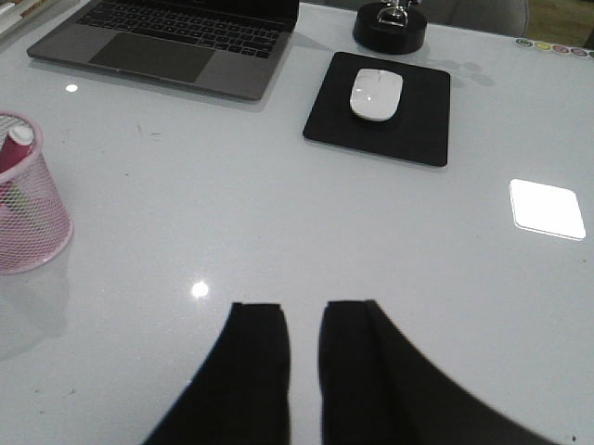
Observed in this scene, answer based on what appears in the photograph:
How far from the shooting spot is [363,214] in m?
0.443

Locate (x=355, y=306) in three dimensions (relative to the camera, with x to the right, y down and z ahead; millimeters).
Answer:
(15, 23, 110)

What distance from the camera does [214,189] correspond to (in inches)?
17.77

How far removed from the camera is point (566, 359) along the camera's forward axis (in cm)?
35.6

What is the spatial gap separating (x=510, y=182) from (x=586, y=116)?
19.6 cm

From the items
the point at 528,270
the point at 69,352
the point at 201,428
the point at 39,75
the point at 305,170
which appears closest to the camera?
the point at 201,428

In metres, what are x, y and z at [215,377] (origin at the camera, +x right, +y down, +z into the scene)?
(-0.014, 0.030, 0.083)

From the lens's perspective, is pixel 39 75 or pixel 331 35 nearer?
pixel 39 75

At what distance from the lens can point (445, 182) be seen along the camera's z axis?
0.485m

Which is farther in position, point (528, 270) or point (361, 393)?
point (528, 270)

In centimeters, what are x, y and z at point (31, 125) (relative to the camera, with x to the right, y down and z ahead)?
(-19.7, -6.5, 34.6)

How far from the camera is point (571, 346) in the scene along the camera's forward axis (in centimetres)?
36.3

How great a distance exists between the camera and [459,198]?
46.9 cm

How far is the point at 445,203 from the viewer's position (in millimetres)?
463

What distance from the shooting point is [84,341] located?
0.336m

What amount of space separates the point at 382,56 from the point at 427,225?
0.324 m

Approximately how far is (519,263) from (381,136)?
20.1 cm

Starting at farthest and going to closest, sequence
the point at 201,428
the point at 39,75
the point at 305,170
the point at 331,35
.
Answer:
the point at 331,35
the point at 39,75
the point at 305,170
the point at 201,428

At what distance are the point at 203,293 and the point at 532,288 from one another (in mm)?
281

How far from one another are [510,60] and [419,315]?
0.481 meters

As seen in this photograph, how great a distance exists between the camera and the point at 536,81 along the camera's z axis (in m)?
0.641

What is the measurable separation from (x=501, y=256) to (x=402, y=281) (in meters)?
0.103
